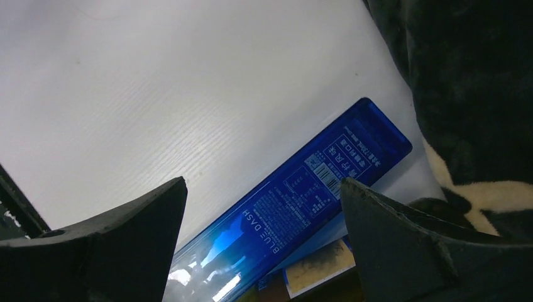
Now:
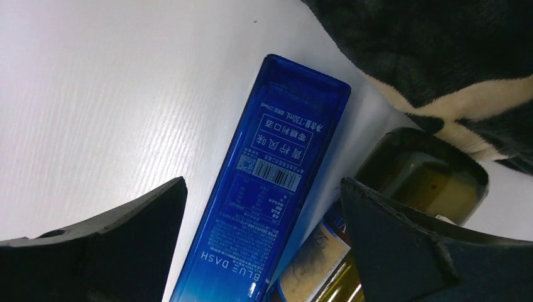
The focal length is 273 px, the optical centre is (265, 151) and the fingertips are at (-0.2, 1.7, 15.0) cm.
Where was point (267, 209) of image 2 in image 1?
[311, 202]
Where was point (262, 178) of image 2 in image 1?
[319, 178]
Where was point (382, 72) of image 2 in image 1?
[441, 146]
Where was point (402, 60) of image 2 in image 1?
[462, 143]
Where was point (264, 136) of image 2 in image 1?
[335, 149]
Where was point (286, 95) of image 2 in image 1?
[362, 131]
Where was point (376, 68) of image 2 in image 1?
[438, 142]
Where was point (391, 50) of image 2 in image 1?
[457, 133]
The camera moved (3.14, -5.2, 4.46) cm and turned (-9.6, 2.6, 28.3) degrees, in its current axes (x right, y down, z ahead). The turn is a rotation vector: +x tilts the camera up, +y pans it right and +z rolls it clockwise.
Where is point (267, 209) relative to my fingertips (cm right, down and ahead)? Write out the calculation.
Match in image 1: (311, 202)
Lens distortion: small
Without the rotation = (311, 202) rotated by (9.6, -2.6, -28.3) degrees = (306, 133)
Disparity in y = 133 - 209 = -76 px
Pixels from centre = 133 - 151 = -18 px
Depth = (focal length * move down - pixels from centre * move ahead) / disparity = (273 * (-5.2) - (-18) * 4.46) / (-76) = (-1419.6 - (-80.28)) / (-76) = -1339.32 / (-76) = 17.6 cm
Right of the camera = (x - centre x) * depth / focal length = (267 - 265) * 17.6 / 273 = 0.1 cm
Down from the camera = (y - centre y) * depth / focal length = (209 - 151) * 17.6 / 273 = 3.7 cm
Offset = (right, down, depth) - fingertips = (0.1, 3.7, 17.6) - (-0.2, 1.7, 15.0) = (0.3, 2.0, 2.6) cm
Is that point where the fingertips would close? no
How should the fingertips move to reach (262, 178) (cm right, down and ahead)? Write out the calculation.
Match in image 1: (319, 178)
Lens distortion: small
Without the rotation = (319, 178) rotated by (9.6, -2.6, -28.3) degrees = (302, 108)
Disparity in y = 108 - 178 = -70 px
Pixels from centre = 108 - 151 = -43 px
Depth = (focal length * move down - pixels from centre * move ahead) / disparity = (273 * (-5.2) - (-43) * 4.46) / (-70) = (-1419.6 - (-191.78)) / (-70) = -1227.82 / (-70) = 17.5 cm
Right of the camera = (x - centre x) * depth / focal length = (262 - 265) * 17.5 / 273 = -0.2 cm
Down from the camera = (y - centre y) * depth / focal length = (178 - 151) * 17.5 / 273 = 1.7 cm
Offset = (right, down, depth) - fingertips = (-0.2, 1.7, 17.5) - (-0.2, 1.7, 15.0) = (0.0, 0.0, 2.5) cm
Is that point where the fingertips would close? no
